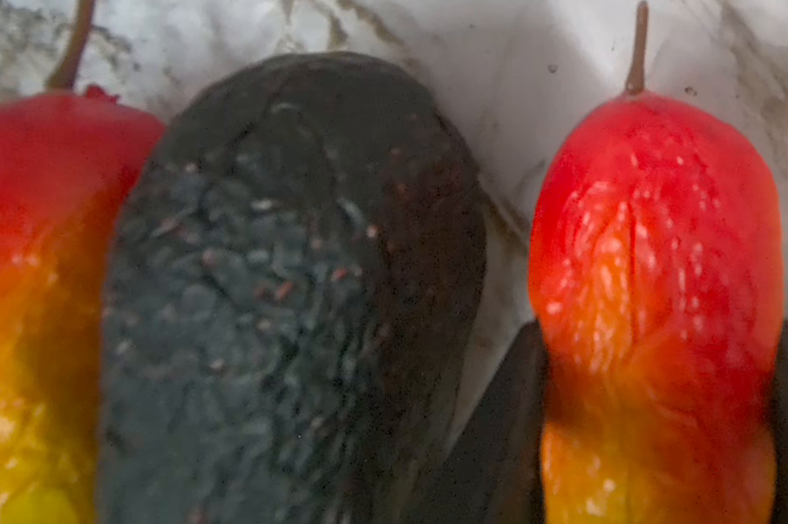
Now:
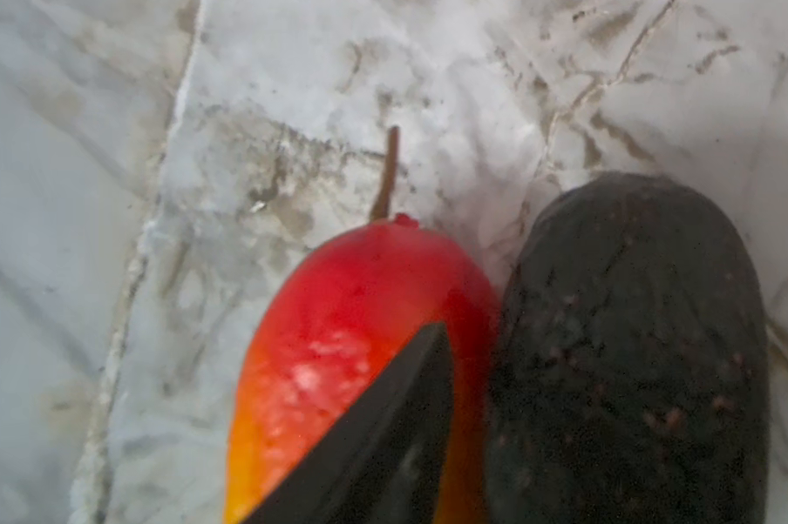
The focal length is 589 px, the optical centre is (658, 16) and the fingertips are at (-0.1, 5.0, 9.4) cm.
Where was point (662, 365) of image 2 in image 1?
[281, 239]
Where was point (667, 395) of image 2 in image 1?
[281, 270]
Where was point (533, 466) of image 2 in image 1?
[137, 335]
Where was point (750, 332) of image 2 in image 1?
[412, 208]
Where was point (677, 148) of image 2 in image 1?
[429, 33]
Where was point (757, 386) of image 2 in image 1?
[420, 265]
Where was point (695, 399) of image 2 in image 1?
[312, 276]
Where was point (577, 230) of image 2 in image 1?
[225, 98]
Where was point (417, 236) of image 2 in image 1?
[105, 110]
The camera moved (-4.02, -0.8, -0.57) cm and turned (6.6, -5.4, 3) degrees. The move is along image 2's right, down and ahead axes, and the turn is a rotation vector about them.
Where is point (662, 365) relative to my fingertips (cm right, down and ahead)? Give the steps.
In image 1: (281, 239)
Lens distortion: small
Without the rotation = (281, 239) rotated by (-6.6, 5.4, -3) degrees = (351, 324)
Disparity in x = 351 - 662 = -311 px
Pixels from centre = 351 - 658 = -307 px
Depth = (focal length × move right - pixels from centre × move ahead) / disparity = (589 × (-4.02) - (-307) × (-0.57)) / (-311) = (-2367.78 - 174.99) / (-311) = -2542.77 / (-311) = 8.2 cm
Right of the camera ≈ 0.1 cm
Down from the camera ≈ 4.6 cm
Offset = (right, down, depth) - fingertips = (0.1, 4.6, 8.2) - (-0.1, 5.0, 9.4) = (0.2, -0.4, -1.2) cm
Between the fingers? maybe
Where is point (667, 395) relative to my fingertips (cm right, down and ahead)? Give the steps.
In image 1: (281, 270)
Lens distortion: small
Without the rotation = (281, 270) rotated by (-6.6, 5.4, -3) degrees = (351, 357)
Disparity in x = 351 - 667 = -316 px
Pixels from centre = 351 - 658 = -307 px
Depth = (focal length × move right - pixels from centre × move ahead) / disparity = (589 × (-4.02) - (-307) × (-0.57)) / (-316) = (-2367.78 - 174.99) / (-316) = -2542.77 / (-316) = 8.0 cm
Right of the camera ≈ 0.1 cm
Down from the camera ≈ 4.9 cm
Offset = (right, down, depth) - fingertips = (0.1, 4.9, 8.0) - (-0.1, 5.0, 9.4) = (0.2, -0.1, -1.4) cm
Between the fingers? yes
